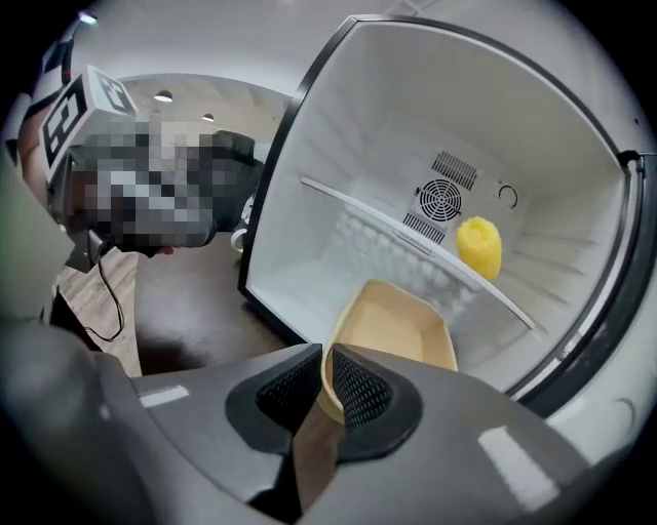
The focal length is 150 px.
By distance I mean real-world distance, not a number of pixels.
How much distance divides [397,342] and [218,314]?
265 millimetres

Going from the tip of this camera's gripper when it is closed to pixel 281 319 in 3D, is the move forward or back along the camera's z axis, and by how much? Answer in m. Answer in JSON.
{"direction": "forward", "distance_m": 0.101}

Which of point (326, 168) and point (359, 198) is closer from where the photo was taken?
point (326, 168)

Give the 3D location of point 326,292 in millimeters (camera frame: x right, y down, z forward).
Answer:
(-4, 58, 297)

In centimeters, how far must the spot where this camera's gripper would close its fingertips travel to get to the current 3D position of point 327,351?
1.4

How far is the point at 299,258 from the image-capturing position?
1.026ft

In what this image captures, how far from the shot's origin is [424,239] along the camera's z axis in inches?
5.73

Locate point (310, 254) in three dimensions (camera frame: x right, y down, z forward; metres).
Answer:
(-0.041, -0.019, 0.344)

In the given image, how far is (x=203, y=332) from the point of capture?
177 mm

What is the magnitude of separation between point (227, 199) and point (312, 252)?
99.5 cm

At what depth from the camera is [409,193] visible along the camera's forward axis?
0.926ft

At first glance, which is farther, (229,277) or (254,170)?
(254,170)

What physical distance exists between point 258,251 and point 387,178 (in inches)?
11.44

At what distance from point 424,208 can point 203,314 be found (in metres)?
0.44

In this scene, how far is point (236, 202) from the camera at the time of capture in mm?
965

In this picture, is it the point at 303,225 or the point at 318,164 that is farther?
the point at 303,225

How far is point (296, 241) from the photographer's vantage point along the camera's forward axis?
0.27 metres

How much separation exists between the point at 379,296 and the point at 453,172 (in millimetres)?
294

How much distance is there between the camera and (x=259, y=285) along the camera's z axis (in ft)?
0.77

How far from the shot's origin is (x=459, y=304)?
0.28m

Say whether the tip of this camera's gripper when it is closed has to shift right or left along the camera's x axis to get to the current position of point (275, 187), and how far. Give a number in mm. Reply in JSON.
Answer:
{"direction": "left", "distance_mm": 57}

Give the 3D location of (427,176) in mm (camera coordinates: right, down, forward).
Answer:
(199, -175, 259)

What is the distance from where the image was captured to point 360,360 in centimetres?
8.4

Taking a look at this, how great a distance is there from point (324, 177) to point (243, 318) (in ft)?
0.88

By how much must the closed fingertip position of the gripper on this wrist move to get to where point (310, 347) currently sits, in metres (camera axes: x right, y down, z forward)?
(-0.006, 0.007, -0.005)

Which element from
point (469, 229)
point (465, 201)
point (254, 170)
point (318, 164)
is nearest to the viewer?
point (469, 229)

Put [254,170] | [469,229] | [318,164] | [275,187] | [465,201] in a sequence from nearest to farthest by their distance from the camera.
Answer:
[469,229] → [275,187] → [318,164] → [465,201] → [254,170]
